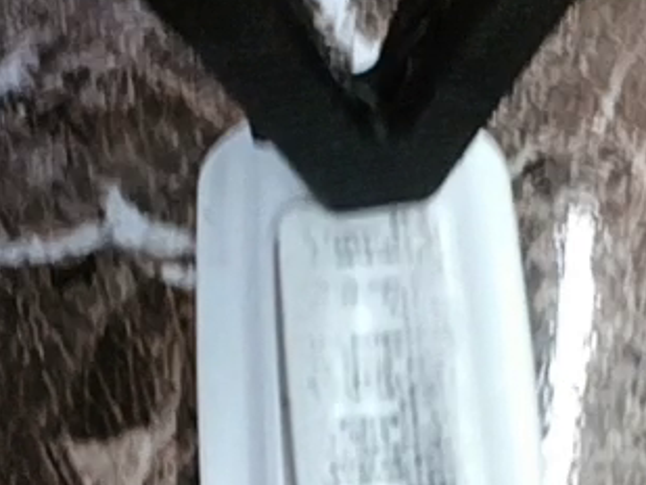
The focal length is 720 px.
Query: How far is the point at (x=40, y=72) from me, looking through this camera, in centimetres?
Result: It's roughly 13.3 centimetres from the lens.
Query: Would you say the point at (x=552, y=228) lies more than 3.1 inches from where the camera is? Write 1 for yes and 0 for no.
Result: 1
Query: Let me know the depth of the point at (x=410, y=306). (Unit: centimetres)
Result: 9.1 centimetres, roughly.
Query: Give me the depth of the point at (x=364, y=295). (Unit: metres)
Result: It's about 0.092 metres away.
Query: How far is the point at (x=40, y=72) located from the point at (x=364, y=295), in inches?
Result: My estimate is 3.3 inches.
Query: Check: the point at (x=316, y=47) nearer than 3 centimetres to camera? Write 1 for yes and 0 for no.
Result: 0
